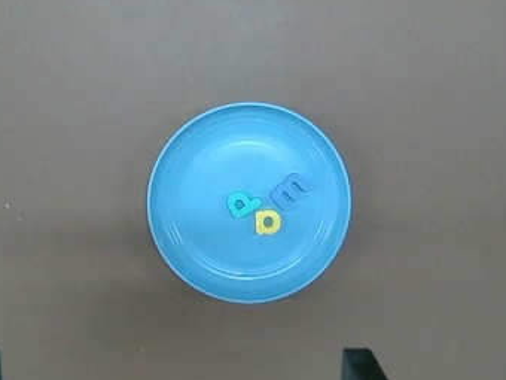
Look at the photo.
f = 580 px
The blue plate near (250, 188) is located 42cm from the end effector's fingertips.
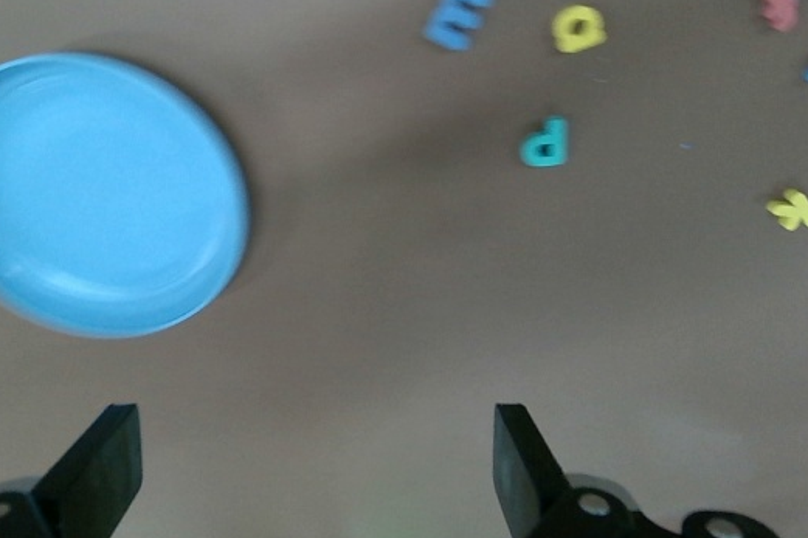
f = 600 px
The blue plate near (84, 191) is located 29cm from the end effector's fingertips.
